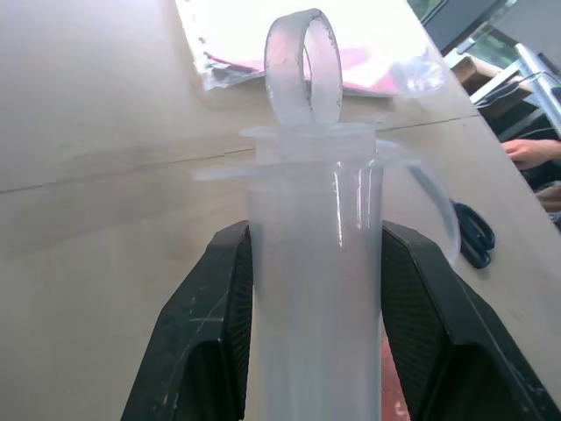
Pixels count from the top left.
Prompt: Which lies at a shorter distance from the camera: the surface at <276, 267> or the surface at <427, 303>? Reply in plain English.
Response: In the depth comparison of the surface at <276, 267> and the surface at <427, 303>, the closer one is the surface at <427, 303>.

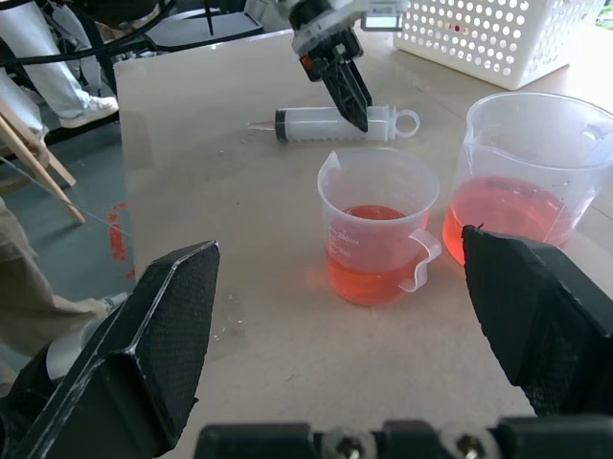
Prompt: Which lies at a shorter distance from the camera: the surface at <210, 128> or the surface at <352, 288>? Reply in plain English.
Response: In the depth comparison of the surface at <210, 128> and the surface at <352, 288>, the closer one is the surface at <352, 288>.

